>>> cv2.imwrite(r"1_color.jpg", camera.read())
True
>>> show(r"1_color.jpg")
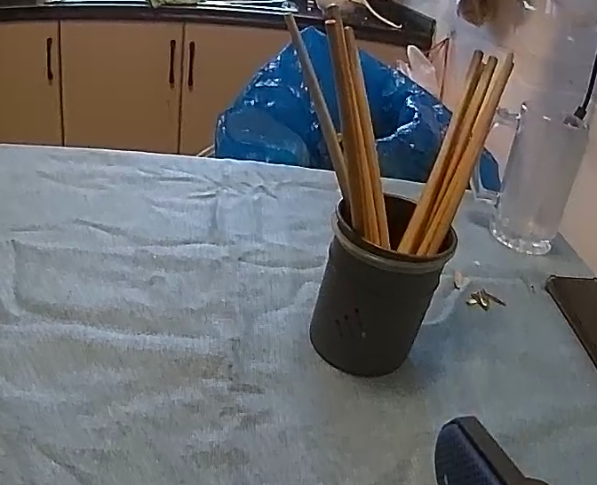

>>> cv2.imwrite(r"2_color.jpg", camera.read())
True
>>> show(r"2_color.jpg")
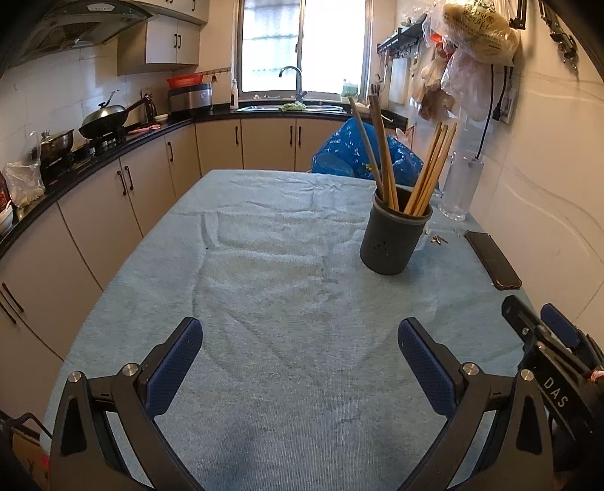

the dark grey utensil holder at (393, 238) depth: 11 in.
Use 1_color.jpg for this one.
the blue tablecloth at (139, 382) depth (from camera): 13 in.
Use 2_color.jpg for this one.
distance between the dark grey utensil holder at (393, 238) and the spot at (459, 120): 32 in.
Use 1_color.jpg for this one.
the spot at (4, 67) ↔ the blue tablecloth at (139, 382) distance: 59 in.
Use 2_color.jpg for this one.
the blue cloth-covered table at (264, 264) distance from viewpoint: 12 in.
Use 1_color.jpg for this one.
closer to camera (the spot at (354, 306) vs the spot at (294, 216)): The spot at (354, 306).
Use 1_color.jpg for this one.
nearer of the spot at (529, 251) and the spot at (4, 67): The spot at (529, 251).
